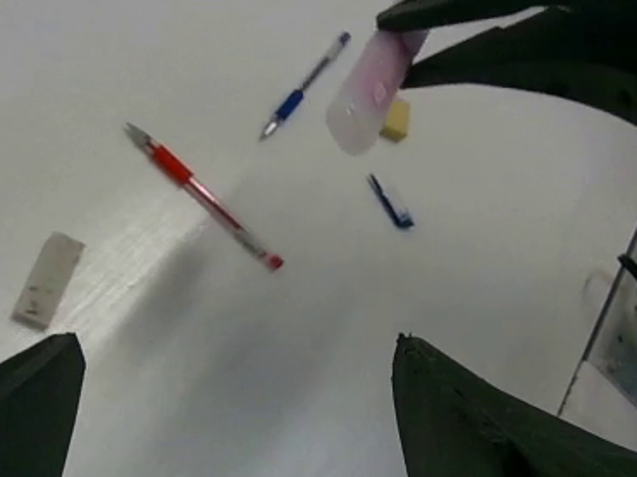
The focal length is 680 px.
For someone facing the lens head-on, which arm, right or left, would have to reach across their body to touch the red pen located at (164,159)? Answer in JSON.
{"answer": "left"}
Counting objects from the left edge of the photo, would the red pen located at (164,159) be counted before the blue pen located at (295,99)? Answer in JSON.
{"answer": "yes"}
